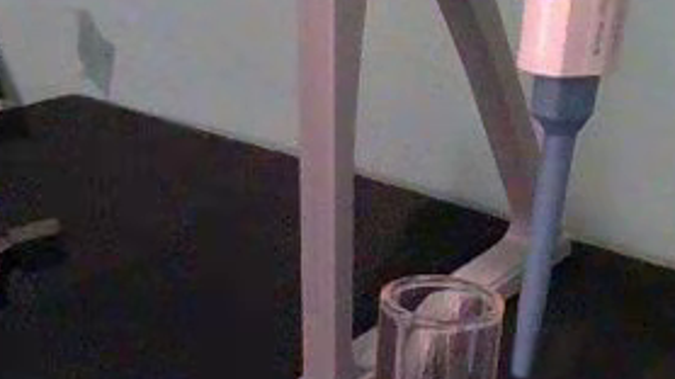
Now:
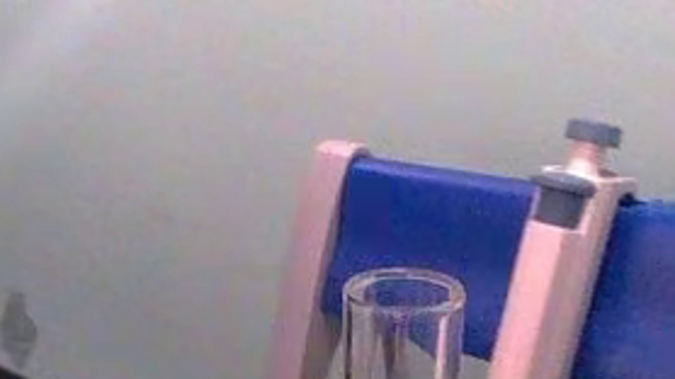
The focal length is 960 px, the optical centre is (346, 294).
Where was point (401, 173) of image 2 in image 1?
out of view
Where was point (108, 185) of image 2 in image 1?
out of view
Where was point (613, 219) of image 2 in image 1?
out of view
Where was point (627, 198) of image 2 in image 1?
out of view
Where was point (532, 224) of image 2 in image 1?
out of view
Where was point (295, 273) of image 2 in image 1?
out of view
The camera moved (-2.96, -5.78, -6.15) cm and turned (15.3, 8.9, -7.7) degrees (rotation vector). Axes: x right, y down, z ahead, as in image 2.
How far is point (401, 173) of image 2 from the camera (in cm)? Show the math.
In image 1: out of view, so can't triangulate
Depth ≈ 39.0 cm
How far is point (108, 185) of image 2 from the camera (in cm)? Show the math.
In image 1: out of view, so can't triangulate
Depth ≈ 71.8 cm
